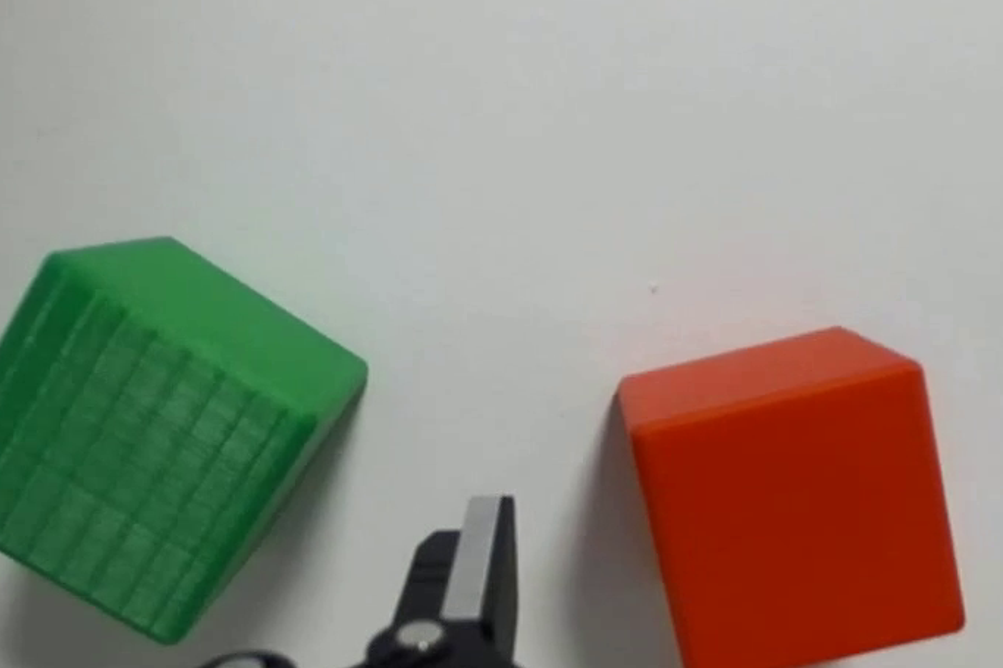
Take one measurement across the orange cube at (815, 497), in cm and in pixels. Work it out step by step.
Physical size ≈ 4.9 cm
Edge pixels: (650, 537), (940, 468)
Size in pixels = √((940 - 650)² + (537 - 468)²) = 298 px
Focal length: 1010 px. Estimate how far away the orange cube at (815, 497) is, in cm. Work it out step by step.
Depth = focal length × physical size / size in pixels = 1010 × 4.9 / 298 = 16.6 cm
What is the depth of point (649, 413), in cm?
17.1
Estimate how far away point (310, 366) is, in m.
0.185
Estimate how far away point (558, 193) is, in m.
0.205
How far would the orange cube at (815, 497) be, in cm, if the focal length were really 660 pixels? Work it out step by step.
Depth = focal length × physical size / size in pixels = 660 × 4.9 / 298 = 10.9 cm
